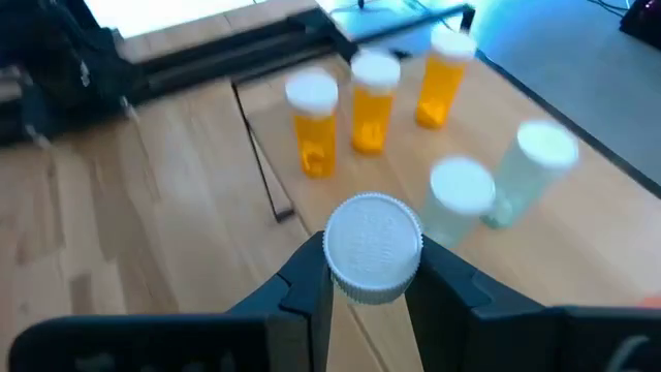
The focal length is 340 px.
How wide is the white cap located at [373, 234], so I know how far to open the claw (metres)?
About 0.025 metres.
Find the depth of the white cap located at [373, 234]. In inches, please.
Somewhere near 3.4 inches.
